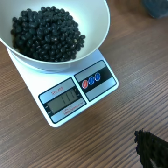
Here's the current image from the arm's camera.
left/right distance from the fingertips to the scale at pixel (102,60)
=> Approximately 0.063 m to the right.
